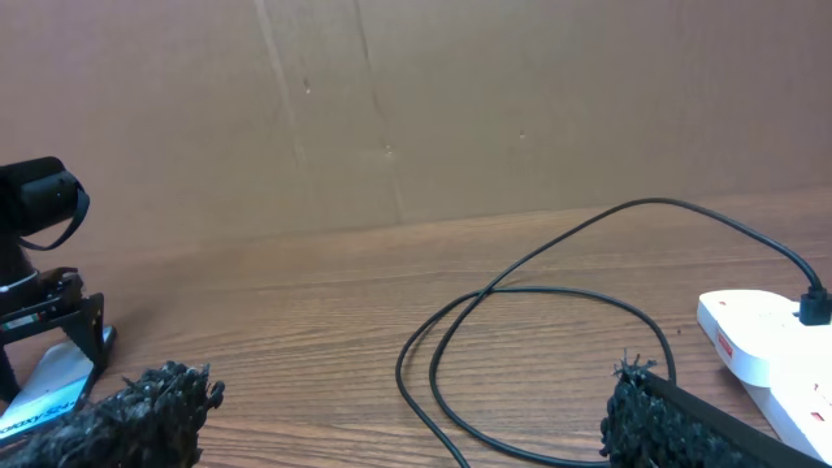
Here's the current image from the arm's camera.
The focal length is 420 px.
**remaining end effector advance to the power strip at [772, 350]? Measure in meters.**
0.133

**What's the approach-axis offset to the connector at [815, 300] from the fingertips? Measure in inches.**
5.5

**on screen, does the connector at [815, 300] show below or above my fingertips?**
above

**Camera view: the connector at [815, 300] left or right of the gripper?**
right

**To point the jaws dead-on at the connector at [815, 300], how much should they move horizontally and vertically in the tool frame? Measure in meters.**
right: 0.240; down: 0.070

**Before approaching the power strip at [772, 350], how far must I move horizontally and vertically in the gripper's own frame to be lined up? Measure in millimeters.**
right: 221; down: 101

